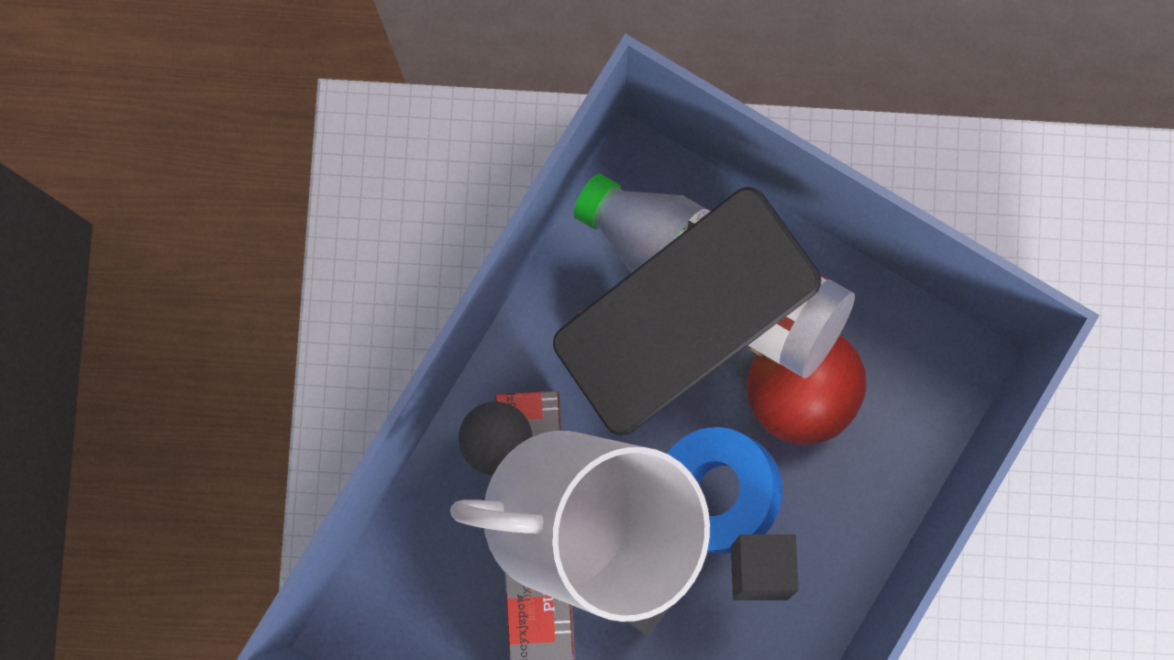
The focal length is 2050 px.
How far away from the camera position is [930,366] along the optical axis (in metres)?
1.27

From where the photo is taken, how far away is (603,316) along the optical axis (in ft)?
3.80

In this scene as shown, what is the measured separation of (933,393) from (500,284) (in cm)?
28.3

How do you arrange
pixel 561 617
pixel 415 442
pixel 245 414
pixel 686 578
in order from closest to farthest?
1. pixel 686 578
2. pixel 561 617
3. pixel 415 442
4. pixel 245 414

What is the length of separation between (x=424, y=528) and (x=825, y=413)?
25.8 cm

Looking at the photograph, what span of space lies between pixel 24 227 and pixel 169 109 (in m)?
0.29

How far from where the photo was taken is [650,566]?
3.672 feet

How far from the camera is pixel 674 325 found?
1.14m

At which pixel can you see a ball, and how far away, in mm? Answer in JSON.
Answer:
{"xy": [492, 434], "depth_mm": 1131}

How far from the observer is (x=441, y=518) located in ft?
4.15

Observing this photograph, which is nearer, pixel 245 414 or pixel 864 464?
pixel 864 464

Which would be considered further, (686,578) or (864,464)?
(864,464)

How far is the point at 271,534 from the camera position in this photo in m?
2.02

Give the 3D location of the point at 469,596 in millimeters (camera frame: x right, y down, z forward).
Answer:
(-72, 163, 1260)

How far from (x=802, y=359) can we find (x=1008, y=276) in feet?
0.40

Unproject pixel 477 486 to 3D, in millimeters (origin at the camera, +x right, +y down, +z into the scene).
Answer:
(-68, 96, 1267)

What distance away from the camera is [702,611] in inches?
49.55

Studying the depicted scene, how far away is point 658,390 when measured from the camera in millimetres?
1146
